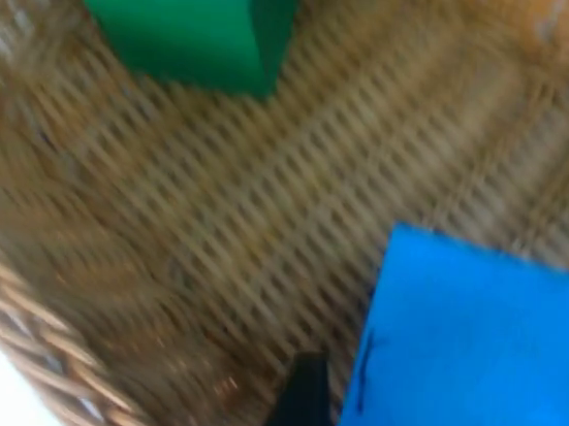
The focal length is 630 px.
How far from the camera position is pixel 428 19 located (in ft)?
0.700

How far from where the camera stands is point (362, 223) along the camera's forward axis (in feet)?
0.641

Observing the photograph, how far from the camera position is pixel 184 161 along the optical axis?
20.7 centimetres

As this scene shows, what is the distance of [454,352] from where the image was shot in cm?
13.1

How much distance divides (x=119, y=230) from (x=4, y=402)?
0.065m

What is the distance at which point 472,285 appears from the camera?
0.443 feet

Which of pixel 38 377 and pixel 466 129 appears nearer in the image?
pixel 38 377

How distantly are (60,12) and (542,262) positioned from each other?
17.5 centimetres

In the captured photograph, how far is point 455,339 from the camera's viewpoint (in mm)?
132

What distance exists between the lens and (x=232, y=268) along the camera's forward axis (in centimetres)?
19.5

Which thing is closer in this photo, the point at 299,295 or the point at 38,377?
the point at 38,377

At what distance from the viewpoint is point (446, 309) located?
134 mm

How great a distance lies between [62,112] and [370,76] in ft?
0.340

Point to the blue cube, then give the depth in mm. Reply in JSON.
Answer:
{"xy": [479, 350], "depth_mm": 131}

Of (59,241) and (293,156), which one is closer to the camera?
(59,241)

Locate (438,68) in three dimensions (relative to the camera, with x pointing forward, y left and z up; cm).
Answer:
(20.8, -5.0, 4.7)

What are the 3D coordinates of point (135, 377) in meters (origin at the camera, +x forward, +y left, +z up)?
(0.146, 0.034, -0.038)

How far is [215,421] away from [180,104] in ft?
0.351
